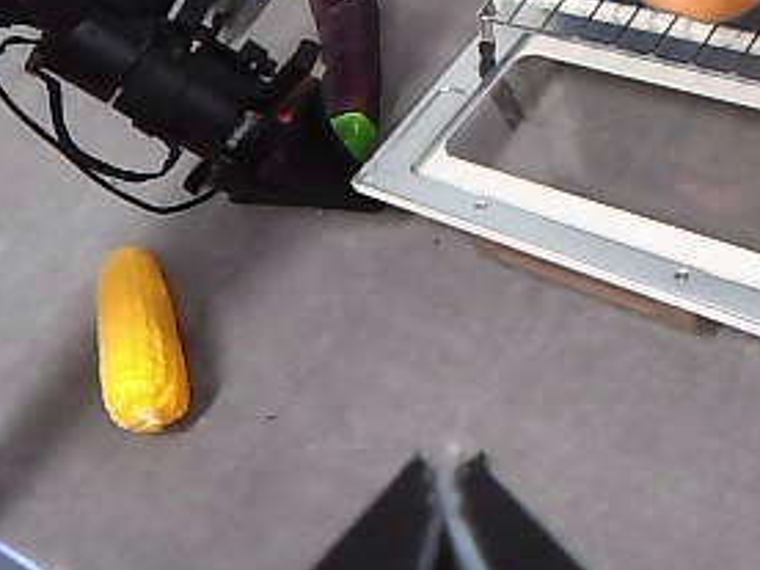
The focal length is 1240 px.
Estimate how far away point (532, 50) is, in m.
0.741
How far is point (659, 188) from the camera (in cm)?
69.1
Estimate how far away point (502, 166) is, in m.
0.735
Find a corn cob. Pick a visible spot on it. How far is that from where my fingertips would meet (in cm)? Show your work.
Where the fingertips would meet: pixel (464, 544), depth ≈ 12.3 cm
Corn cob: pixel (136, 337), depth ≈ 68.3 cm
Forward = object depth − fingertip depth = 68.3 − 12.3 = 56.0 cm
Right of the fingertips ≈ -17.6 cm
Down from the fingertips ≈ 2.0 cm
Straight-line distance = √(forward² + right² + down²) = √(56.0² + (-17.6)² + 2.0²) = 58.7 cm
